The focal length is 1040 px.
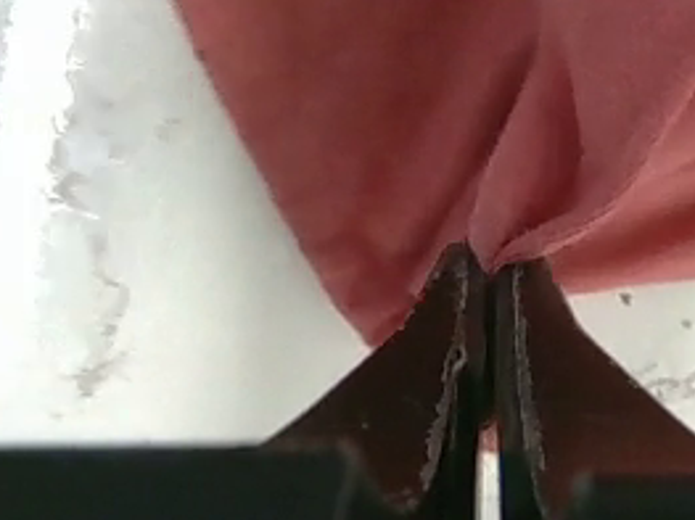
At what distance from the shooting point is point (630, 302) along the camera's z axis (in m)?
0.199

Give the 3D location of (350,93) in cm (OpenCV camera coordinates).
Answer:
(0.1, -2.8, 17.5)

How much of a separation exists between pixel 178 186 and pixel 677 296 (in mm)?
97

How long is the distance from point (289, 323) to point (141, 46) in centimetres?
5.6

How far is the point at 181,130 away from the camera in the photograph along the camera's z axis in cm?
17.9

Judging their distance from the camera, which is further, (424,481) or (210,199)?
(210,199)

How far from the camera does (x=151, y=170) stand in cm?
18.1

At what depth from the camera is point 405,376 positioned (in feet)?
0.315

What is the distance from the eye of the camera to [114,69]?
174 mm

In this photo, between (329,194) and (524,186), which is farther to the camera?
(329,194)

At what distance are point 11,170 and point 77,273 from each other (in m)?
0.021

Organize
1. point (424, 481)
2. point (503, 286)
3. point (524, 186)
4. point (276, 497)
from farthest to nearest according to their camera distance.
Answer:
point (524, 186), point (503, 286), point (424, 481), point (276, 497)

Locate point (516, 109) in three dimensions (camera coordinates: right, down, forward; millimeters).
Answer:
(26, -23, 156)

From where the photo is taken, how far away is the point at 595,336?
201 millimetres

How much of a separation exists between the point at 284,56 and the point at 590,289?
6.7cm

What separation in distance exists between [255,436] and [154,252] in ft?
0.131

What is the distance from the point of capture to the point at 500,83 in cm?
16.8

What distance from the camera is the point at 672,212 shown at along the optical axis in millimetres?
175

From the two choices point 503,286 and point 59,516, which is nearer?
point 59,516

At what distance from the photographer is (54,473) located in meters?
0.037

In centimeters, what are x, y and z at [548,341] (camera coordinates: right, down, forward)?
(2.0, 0.8, 10.2)

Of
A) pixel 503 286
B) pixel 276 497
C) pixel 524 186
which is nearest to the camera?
pixel 276 497
